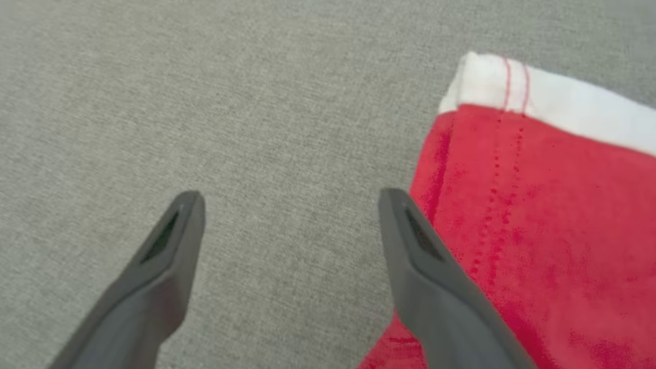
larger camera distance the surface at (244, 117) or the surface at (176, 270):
The surface at (244, 117)
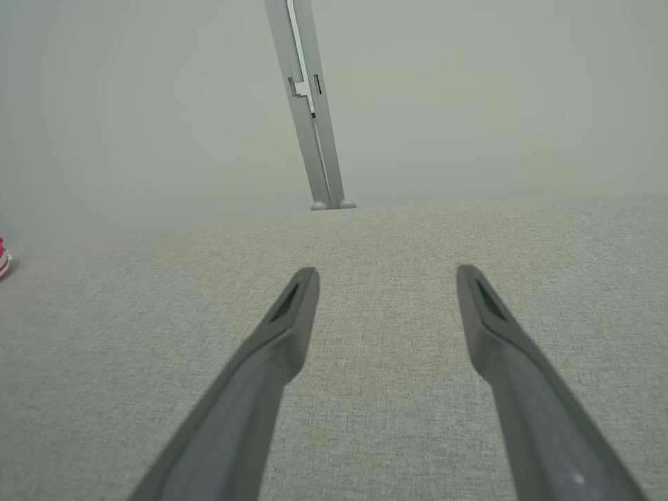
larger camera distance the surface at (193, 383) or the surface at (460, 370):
The surface at (193, 383)
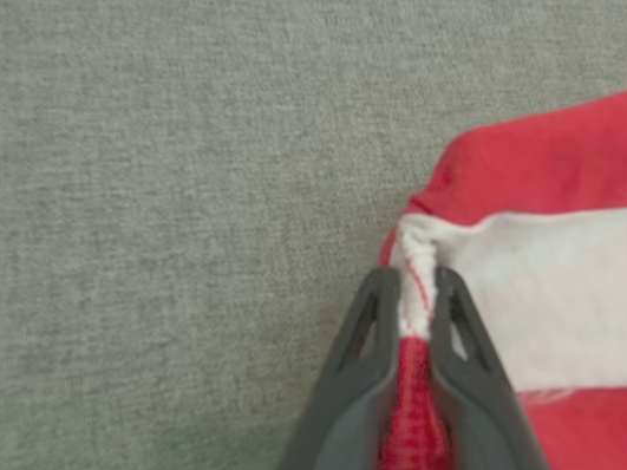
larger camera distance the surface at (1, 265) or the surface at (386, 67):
The surface at (386, 67)
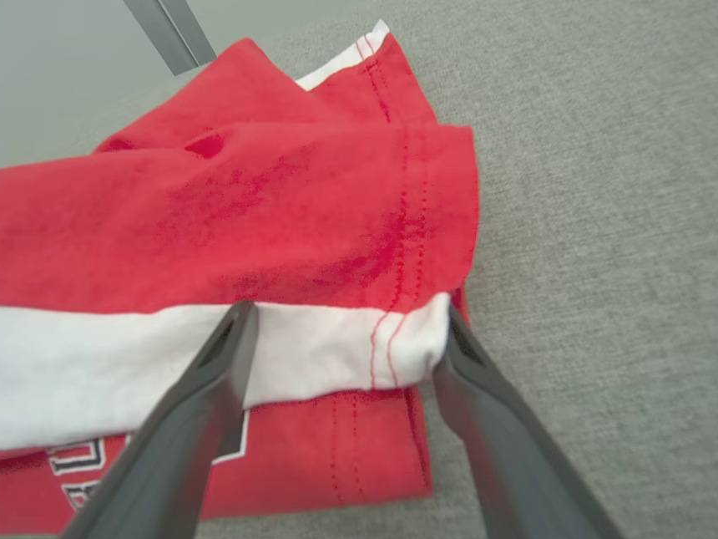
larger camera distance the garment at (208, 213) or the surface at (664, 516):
The garment at (208, 213)
